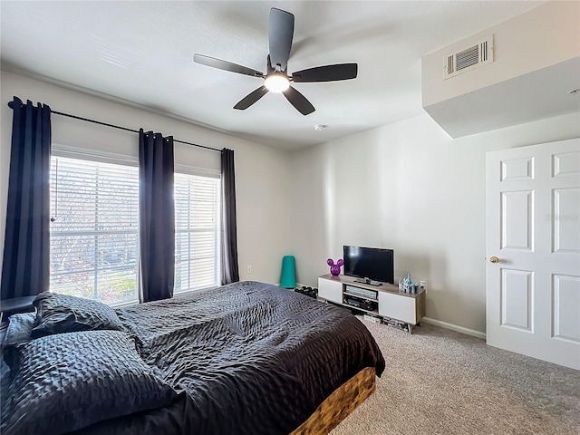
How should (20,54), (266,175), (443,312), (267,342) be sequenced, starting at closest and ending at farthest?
(267,342)
(20,54)
(443,312)
(266,175)

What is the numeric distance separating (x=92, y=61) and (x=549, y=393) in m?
4.60

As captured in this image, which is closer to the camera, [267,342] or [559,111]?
[267,342]

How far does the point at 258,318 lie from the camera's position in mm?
1883

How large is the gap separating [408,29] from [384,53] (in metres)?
0.27

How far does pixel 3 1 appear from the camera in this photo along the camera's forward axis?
1.57 metres

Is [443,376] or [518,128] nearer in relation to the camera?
[443,376]

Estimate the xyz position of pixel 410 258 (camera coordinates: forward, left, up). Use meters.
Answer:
(3.42, -1.65, -0.56)

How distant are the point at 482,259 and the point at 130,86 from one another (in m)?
4.30

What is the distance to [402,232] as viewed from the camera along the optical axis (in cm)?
350

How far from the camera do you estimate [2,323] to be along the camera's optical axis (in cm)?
171

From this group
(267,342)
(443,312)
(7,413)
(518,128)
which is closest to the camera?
(7,413)

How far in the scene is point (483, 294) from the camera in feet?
9.40

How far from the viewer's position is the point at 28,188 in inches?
89.8

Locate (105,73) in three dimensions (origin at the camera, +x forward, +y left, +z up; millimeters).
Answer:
(2361, 1740, 1356)

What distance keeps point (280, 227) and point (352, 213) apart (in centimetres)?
142

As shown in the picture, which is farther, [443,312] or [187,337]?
[443,312]

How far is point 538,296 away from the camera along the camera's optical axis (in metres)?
2.42

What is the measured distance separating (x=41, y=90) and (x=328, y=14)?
110 inches

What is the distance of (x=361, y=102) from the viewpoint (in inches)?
115

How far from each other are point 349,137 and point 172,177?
2.75m

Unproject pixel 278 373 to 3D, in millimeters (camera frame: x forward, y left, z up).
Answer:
(1255, 57, -784)

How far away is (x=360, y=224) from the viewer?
397cm
